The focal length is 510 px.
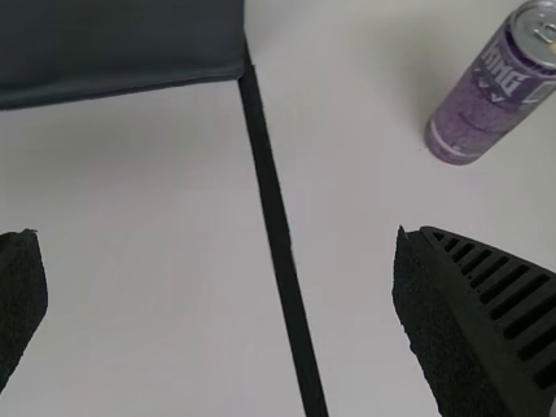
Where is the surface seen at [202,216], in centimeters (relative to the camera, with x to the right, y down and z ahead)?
(-6.3, 0.7, 42.6)

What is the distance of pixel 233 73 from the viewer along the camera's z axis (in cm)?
46.7

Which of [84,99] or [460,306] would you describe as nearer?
[460,306]

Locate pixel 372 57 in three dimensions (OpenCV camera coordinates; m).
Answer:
(0.091, -0.146, 0.495)

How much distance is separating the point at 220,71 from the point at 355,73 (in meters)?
0.13

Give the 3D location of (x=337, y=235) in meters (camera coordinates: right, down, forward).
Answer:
(0.050, 0.022, 0.432)

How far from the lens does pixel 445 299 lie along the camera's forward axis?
90 millimetres

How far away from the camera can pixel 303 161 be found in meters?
0.45

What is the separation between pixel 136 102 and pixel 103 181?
80 millimetres

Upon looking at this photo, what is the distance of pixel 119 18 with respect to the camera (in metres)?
0.38

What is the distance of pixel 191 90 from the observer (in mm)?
464

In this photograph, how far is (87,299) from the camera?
39.4 cm

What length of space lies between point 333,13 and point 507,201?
9.60 inches

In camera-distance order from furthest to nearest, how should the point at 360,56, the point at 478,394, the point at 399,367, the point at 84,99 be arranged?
the point at 360,56 → the point at 84,99 → the point at 399,367 → the point at 478,394

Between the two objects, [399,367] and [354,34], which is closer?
[399,367]

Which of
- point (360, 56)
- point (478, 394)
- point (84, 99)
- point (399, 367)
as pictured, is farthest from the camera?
point (360, 56)

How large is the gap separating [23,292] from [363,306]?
13.39 inches

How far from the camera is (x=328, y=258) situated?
425 mm

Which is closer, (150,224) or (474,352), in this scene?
(474,352)

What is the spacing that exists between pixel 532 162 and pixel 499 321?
0.44 meters

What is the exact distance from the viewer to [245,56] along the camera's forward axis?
1.580 ft

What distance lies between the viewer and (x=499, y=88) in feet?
1.19

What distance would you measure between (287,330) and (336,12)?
0.32 metres
